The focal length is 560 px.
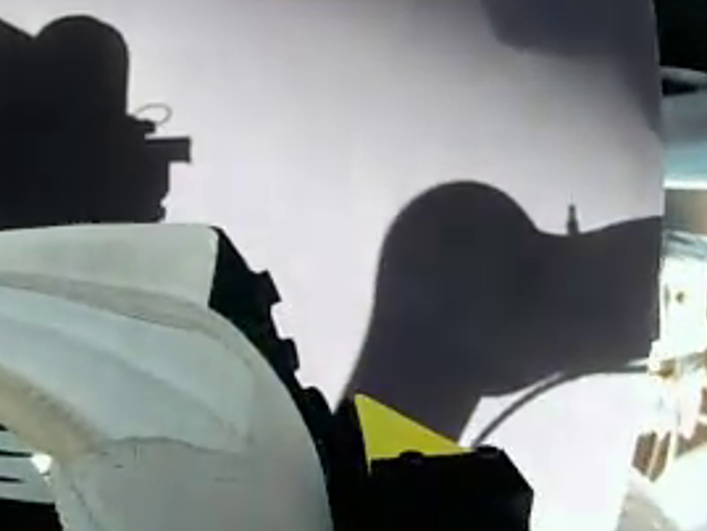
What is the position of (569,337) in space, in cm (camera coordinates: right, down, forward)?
(17.0, 6.0, 41.5)

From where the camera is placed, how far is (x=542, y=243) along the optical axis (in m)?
0.40

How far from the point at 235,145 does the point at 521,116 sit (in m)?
0.20

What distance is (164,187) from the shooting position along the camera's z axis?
33.8 centimetres

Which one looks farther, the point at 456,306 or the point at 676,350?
the point at 676,350

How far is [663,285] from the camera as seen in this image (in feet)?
2.87

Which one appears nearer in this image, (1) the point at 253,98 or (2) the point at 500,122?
(1) the point at 253,98

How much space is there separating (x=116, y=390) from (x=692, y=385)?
173.3 centimetres

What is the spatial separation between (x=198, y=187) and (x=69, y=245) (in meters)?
0.24

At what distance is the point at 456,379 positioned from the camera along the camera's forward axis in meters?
0.40

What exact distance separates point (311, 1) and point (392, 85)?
7.9 cm

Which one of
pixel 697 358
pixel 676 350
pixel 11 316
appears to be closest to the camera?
pixel 11 316

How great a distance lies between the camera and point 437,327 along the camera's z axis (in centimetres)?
39.0

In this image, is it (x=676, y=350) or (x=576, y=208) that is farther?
(x=676, y=350)

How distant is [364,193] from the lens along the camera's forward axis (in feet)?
1.19

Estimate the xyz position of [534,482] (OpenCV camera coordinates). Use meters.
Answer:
(0.155, 0.188, 0.434)

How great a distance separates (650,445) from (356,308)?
4.687ft

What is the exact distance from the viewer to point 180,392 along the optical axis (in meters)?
0.08

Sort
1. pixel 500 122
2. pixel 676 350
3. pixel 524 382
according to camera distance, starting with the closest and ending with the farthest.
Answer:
pixel 500 122 → pixel 524 382 → pixel 676 350

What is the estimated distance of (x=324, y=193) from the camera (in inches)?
14.13

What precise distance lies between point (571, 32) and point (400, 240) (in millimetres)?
209

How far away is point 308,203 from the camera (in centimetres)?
35.8

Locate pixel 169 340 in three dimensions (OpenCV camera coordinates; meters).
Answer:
(-0.028, 0.012, 0.084)
